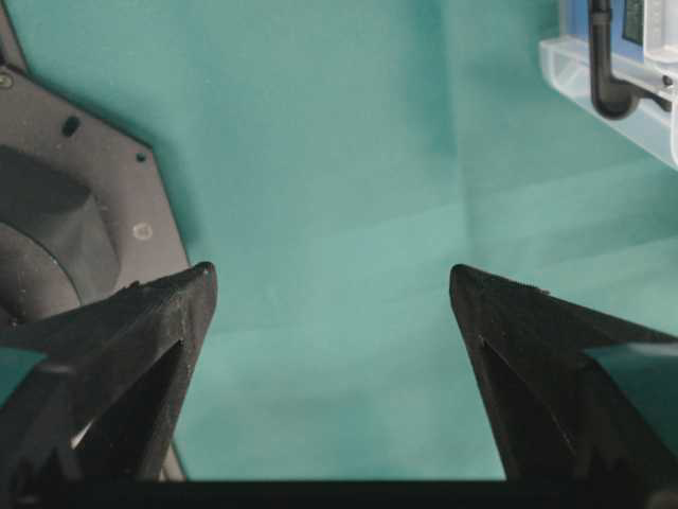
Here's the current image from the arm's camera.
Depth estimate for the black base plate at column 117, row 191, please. That's 398 mm.
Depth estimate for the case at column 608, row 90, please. That's 311 mm.
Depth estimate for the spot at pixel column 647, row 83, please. That's 283 mm.
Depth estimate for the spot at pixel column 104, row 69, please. That's 384 mm.
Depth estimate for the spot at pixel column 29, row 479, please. That's 88 mm.
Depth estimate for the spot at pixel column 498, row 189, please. That's 446 mm.
